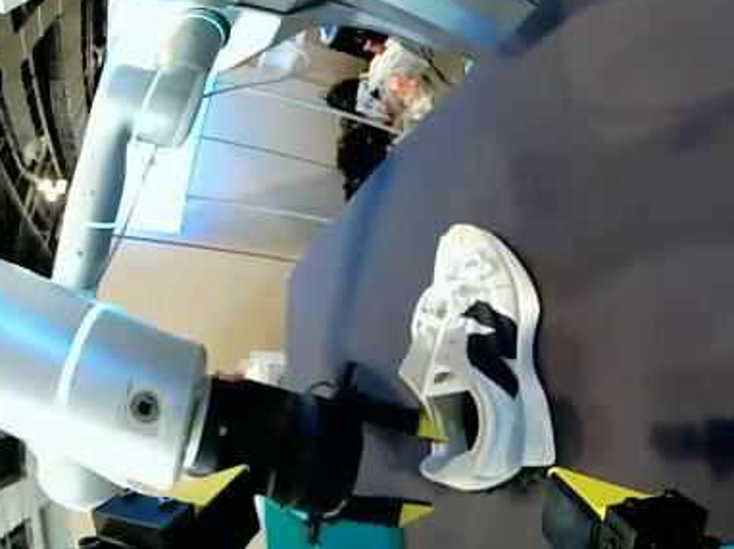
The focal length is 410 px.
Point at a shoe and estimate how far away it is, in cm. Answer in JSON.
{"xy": [469, 361], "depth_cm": 35.8}
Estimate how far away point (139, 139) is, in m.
0.50
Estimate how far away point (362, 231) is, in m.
0.81
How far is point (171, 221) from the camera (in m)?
1.88
